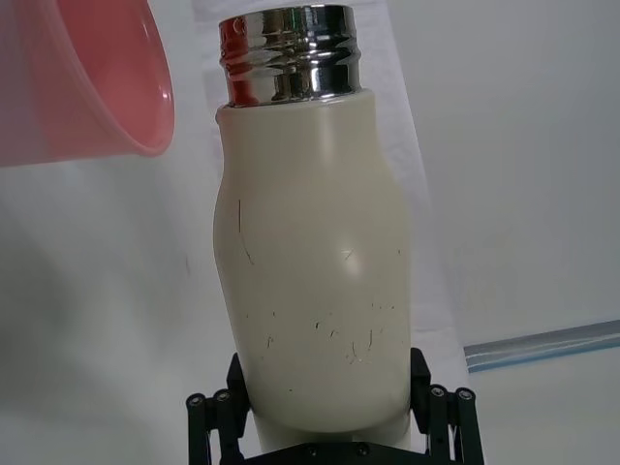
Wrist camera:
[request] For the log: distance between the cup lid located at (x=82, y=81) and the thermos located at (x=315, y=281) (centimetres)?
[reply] Best guess: 8.0 centimetres.
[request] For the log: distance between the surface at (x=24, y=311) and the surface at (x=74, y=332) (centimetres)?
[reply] Best guess: 3.2 centimetres.
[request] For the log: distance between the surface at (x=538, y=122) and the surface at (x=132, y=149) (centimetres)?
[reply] Best guess: 80.0 centimetres.
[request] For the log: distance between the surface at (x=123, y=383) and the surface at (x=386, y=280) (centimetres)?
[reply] Best guess: 17.9 centimetres.
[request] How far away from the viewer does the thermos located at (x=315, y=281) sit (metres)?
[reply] The camera is 0.121 metres from the thermos located at (x=315, y=281).
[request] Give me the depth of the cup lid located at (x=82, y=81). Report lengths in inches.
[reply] 3.3 inches.
